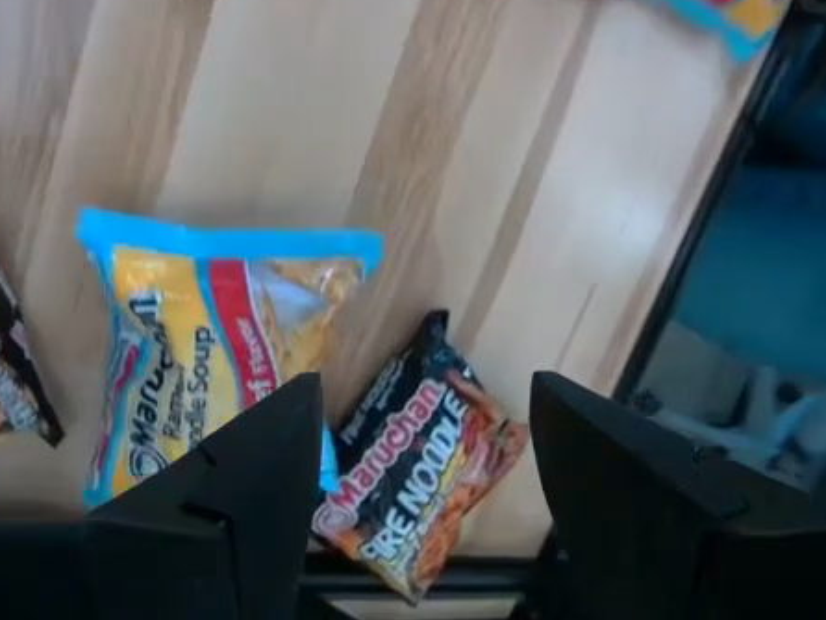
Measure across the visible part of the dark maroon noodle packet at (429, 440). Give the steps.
True size ~ 11.6 cm
Endpoints: (350, 558), (475, 374)
Apparent size = sqrt((475 - 350)**2 + (558 - 374)**2) = 222 px
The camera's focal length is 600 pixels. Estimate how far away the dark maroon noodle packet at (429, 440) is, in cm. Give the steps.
Distance from the camera = focal length * true size / apparent size = 600 * 11.6 / 222 = 31.4 cm
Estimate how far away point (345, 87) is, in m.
0.280
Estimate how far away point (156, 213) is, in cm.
26.4
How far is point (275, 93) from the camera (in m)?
0.269
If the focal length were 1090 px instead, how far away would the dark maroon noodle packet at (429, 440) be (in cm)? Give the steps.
Distance from the camera = focal length * true size / apparent size = 1090 * 11.6 / 222 = 57.0 cm
